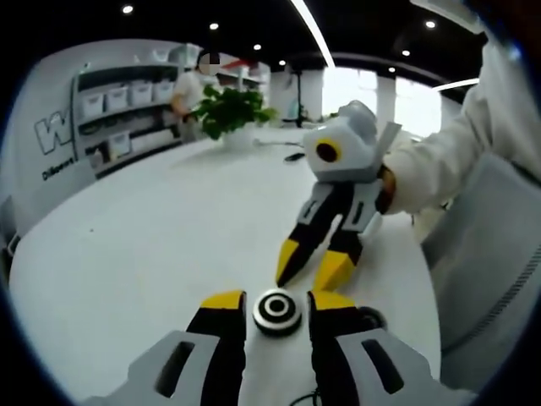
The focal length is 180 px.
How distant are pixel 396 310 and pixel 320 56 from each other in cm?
534.0

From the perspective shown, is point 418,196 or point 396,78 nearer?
point 418,196

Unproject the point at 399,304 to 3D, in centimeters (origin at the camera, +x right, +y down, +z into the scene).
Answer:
(13.2, 10.3, 13.5)

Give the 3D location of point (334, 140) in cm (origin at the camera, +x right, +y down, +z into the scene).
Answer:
(5.6, -6.2, 15.3)

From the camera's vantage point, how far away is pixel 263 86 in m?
3.85

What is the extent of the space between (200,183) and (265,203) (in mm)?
203

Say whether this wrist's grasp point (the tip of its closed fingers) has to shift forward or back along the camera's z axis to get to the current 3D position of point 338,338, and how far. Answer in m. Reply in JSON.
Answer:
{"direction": "back", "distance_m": 0.061}

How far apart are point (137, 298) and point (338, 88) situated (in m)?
5.65

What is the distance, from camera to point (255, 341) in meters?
0.12

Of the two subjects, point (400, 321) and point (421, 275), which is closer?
point (400, 321)

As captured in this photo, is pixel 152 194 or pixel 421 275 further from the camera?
pixel 152 194

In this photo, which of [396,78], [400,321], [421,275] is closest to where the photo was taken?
[400,321]

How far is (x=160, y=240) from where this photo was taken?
0.23m

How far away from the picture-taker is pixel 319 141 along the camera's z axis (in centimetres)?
16.1

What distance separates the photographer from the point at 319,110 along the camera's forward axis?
4.58 meters

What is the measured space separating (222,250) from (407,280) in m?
0.24

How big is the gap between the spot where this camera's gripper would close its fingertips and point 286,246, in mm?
69

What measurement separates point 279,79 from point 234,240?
5553 mm

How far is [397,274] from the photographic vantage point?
0.561 ft

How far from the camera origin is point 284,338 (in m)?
0.12

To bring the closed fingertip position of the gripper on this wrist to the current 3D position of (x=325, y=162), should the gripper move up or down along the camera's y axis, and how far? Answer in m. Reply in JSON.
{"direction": "up", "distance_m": 0.104}

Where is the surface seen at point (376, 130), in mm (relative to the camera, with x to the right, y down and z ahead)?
(106, -79, 153)

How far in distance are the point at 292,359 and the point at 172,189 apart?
437 millimetres

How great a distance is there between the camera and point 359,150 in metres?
0.15

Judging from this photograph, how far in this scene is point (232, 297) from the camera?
3.76 inches

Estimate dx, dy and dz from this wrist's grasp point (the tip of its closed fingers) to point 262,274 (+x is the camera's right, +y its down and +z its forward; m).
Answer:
(-0.016, 0.015, 0.072)

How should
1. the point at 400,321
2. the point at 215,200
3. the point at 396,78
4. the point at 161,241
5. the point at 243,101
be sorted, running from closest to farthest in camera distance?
the point at 400,321, the point at 161,241, the point at 215,200, the point at 243,101, the point at 396,78
